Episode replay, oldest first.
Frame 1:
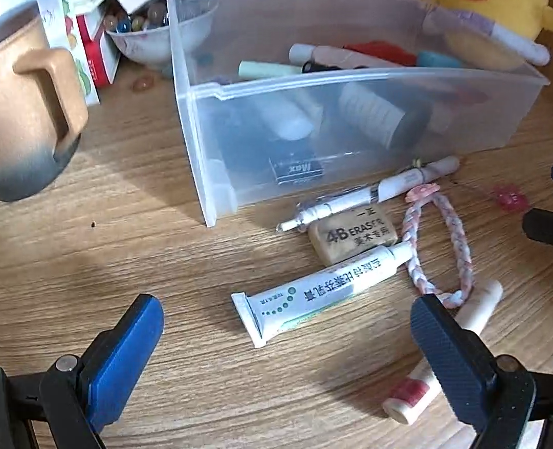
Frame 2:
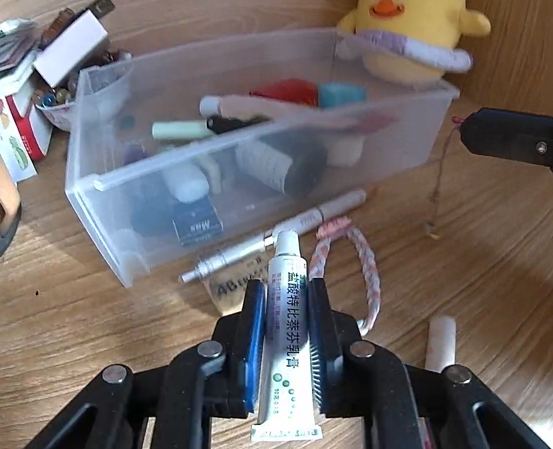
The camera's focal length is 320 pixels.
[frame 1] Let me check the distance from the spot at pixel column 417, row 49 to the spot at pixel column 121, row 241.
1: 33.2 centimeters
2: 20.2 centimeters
1: 33.2 centimeters
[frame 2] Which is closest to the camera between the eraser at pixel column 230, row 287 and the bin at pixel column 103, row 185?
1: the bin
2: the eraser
1: the bin
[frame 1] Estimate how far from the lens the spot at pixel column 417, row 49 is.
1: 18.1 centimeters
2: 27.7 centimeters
2: 27.7 centimeters
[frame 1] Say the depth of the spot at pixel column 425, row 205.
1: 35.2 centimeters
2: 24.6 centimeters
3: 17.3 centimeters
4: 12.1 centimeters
3: 17.3 centimeters
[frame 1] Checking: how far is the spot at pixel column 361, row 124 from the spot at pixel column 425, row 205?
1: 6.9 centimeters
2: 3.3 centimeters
1: 6.9 centimeters
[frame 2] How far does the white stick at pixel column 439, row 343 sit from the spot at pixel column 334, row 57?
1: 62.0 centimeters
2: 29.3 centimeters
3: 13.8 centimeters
2: 29.3 centimeters
